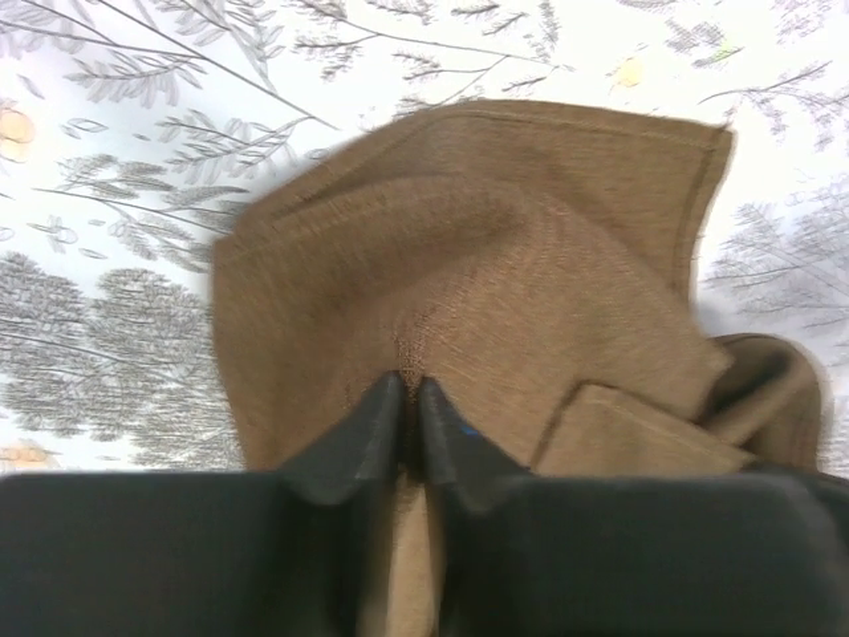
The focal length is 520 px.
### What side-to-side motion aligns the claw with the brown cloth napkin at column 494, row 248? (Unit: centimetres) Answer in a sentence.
Taken left-right from the claw, the brown cloth napkin at column 494, row 248 is located 2.7 cm right.

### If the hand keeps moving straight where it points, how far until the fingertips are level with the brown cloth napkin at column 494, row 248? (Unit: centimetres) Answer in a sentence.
Ignoring sideways offset, the brown cloth napkin at column 494, row 248 is ahead of the fingertips along the approach axis by 4.6 cm.

